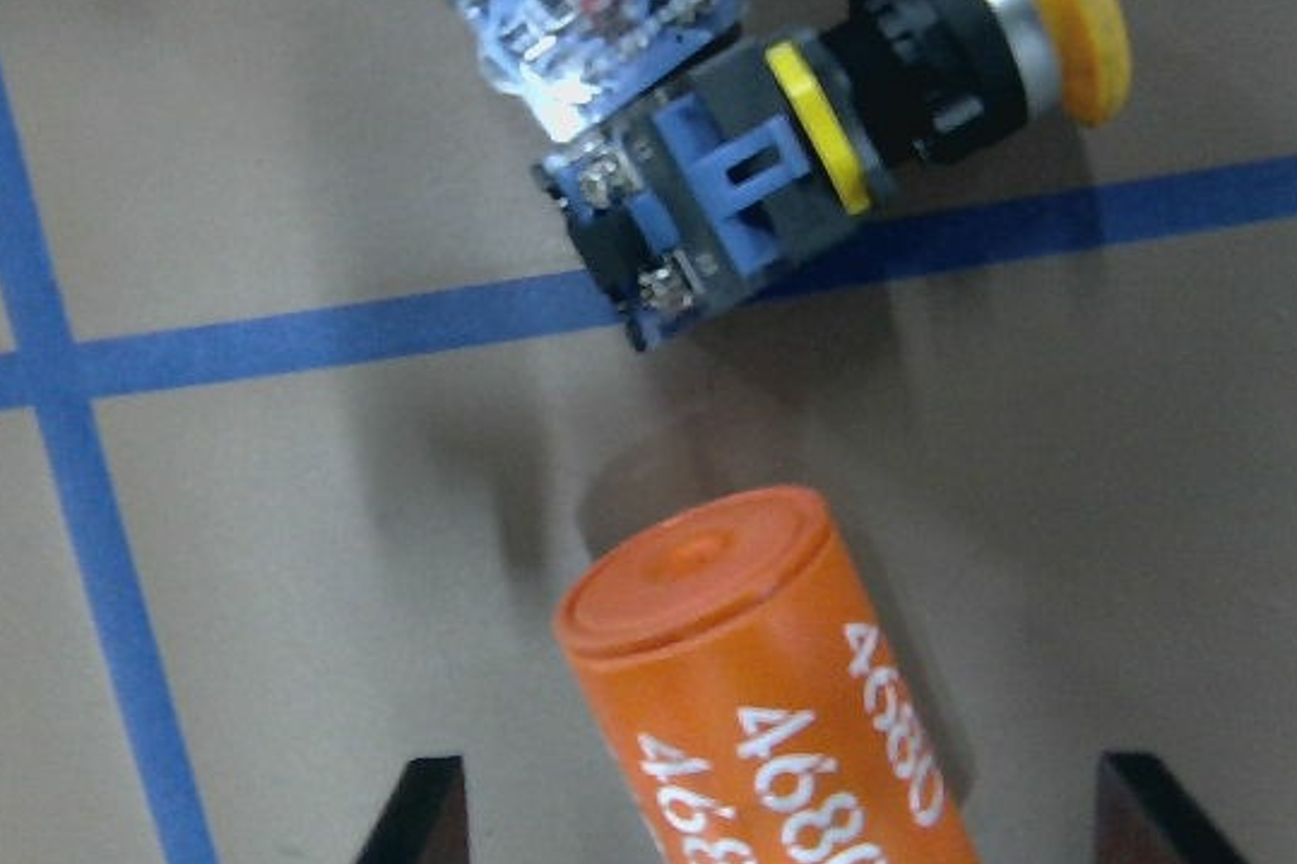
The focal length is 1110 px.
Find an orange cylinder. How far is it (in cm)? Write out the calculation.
Location: (725, 646)
Edge pixels: (647, 817), (908, 698)
Size in the image = √((908 - 647)² + (817 - 698)²) = 287 px
Physical size ≈ 4.2 cm
Distance from the camera = focal length × physical size / size in the image = 1110 × 4.2 / 287 = 16.2 cm
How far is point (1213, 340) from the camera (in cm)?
18.4
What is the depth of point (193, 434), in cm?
18.8
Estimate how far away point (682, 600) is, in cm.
15.5
